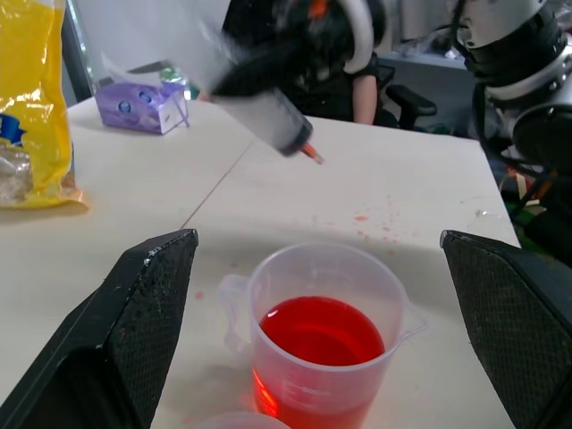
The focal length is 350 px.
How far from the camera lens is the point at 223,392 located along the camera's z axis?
243mm

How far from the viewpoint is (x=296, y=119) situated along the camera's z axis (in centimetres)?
23.6

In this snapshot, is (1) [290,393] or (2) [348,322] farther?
(2) [348,322]

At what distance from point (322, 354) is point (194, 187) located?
293 mm

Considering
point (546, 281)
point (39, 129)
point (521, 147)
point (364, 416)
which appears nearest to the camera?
point (546, 281)

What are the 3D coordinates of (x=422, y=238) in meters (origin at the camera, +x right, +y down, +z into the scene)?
(0.157, 0.026, 0.395)

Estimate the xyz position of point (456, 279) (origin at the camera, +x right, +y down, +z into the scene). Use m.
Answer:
(0.046, 0.017, 0.093)

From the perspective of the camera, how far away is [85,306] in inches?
2.50

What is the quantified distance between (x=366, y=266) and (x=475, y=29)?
7.13 inches

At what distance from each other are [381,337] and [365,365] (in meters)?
0.053

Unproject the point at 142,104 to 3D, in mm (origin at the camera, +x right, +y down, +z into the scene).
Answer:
(-219, -174, 549)

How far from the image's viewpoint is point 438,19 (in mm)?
232

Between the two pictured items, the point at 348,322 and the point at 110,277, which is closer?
the point at 110,277

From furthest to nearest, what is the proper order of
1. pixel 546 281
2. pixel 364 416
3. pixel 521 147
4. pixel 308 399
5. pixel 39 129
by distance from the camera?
pixel 39 129 → pixel 521 147 → pixel 364 416 → pixel 308 399 → pixel 546 281

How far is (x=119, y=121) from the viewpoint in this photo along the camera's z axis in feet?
1.870

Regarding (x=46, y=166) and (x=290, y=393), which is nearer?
(x=290, y=393)

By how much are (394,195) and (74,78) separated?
81.8cm

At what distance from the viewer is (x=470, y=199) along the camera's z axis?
46.7 cm

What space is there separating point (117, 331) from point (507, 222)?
0.482 meters

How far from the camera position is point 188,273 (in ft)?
0.300

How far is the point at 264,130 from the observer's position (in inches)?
9.29

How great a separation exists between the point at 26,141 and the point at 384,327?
387 millimetres

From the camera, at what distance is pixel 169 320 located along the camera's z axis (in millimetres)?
78
